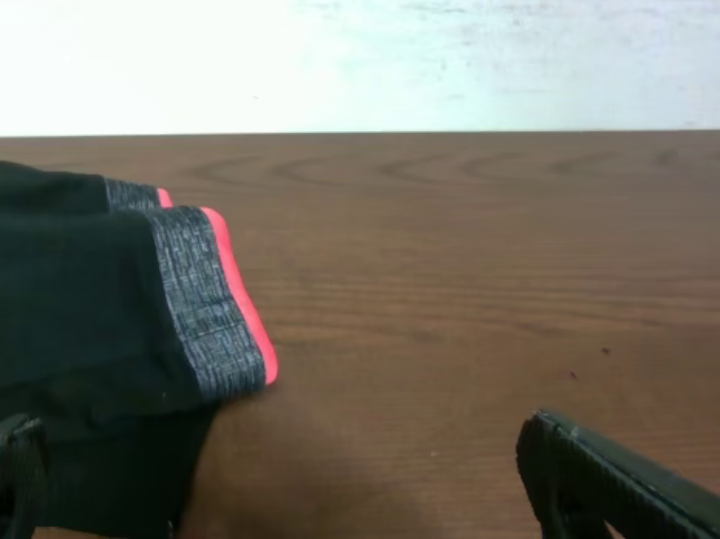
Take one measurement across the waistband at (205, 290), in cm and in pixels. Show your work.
Actual span ~ 4.2 cm
Edge pixels: (168, 305), (241, 276)
Apparent span = sqrt((241 - 168)**2 + (305 - 276)**2) = 79 px
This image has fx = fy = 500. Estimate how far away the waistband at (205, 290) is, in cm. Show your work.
Distance = focal length * actual span / apparent span = 500 * 4.2 / 79 = 26.6 cm
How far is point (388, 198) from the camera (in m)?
0.49
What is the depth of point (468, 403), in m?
0.29
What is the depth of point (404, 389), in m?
0.30
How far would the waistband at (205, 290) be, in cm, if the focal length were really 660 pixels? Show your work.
Distance = focal length * actual span / apparent span = 660 * 4.2 / 79 = 35.1 cm
